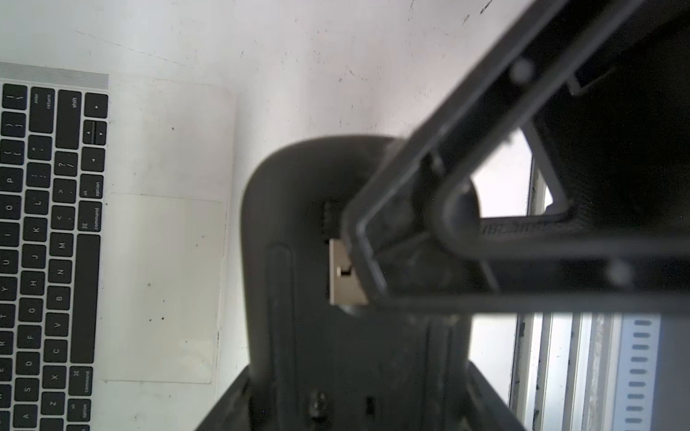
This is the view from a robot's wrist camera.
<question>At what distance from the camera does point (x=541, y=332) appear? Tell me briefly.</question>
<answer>That's 10.9 inches.</answer>
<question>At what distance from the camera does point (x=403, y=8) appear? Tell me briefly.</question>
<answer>That's 9.9 inches.</answer>
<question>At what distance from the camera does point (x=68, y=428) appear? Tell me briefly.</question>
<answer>That's 10.2 inches.</answer>
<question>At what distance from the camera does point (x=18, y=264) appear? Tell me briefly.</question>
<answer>That's 9.8 inches.</answer>
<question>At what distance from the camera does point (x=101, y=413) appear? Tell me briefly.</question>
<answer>That's 10.2 inches.</answer>
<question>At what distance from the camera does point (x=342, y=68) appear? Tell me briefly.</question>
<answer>That's 10.0 inches.</answer>
